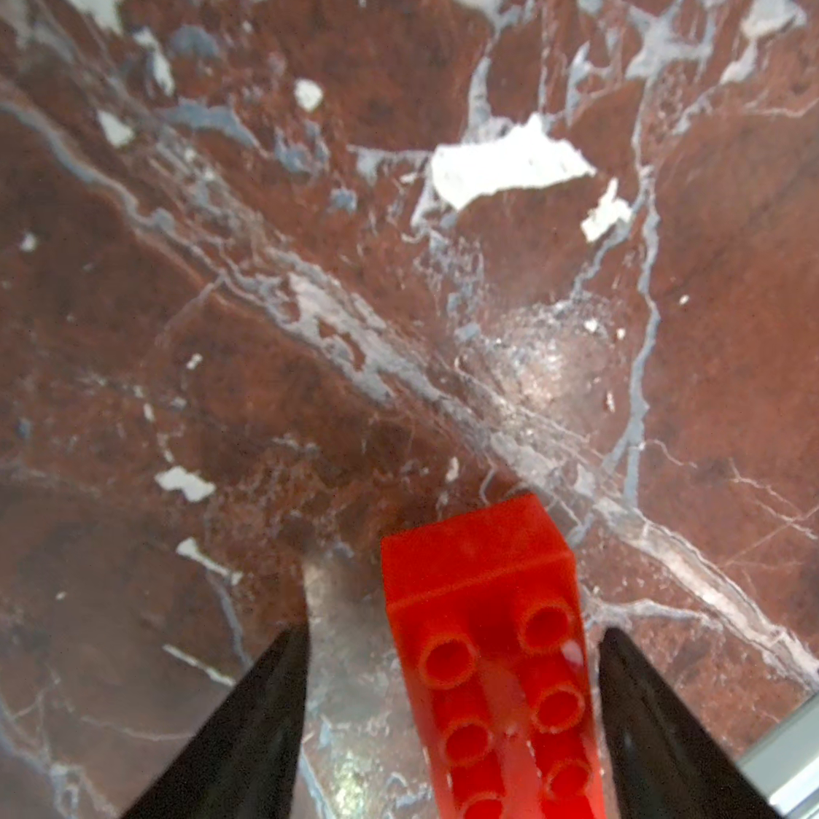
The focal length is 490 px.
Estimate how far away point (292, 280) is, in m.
0.08
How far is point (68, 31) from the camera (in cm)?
6.6
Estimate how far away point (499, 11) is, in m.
0.07
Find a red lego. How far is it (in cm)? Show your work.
Position in the image: (476, 574)
Opposite edges: (404, 678), (586, 654)
Size in pixels = sqrt((586 - 404)^2 + (678 - 654)^2) = 184 px
Physical size: about 3.1 cm
Depth = focal length * physical size / size in pixels = 490 * 3.1 / 184 = 8.3 cm
